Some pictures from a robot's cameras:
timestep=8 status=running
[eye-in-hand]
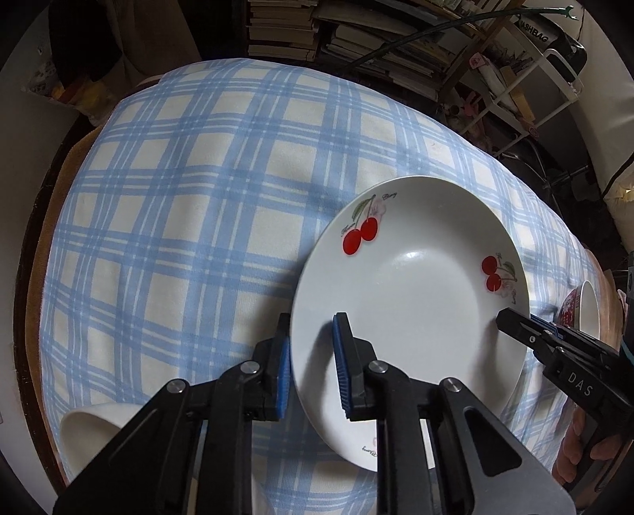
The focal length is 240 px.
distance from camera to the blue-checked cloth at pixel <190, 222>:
13cm
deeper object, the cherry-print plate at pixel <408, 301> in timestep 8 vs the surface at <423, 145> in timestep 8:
The surface at <423, 145> in timestep 8
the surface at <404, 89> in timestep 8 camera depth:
65cm
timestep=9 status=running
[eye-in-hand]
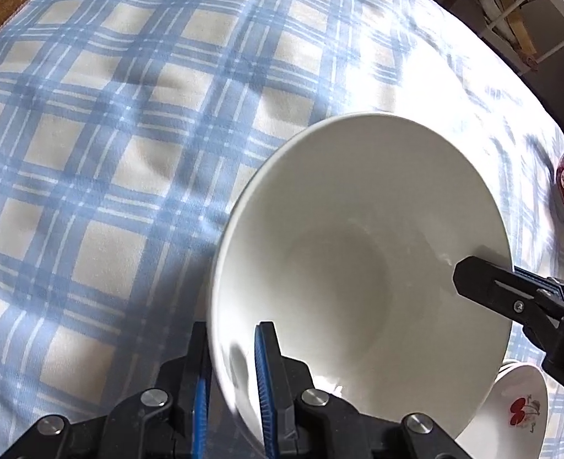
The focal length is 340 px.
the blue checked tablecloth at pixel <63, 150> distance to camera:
14cm
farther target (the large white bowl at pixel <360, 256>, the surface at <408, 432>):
The large white bowl at pixel <360, 256>
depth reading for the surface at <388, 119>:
12cm
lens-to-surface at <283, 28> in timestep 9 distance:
20cm
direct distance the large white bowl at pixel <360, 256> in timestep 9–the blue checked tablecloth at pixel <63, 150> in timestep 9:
16cm
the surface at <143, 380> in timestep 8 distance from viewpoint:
11cm
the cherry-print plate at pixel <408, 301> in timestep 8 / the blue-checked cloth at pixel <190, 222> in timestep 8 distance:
14cm
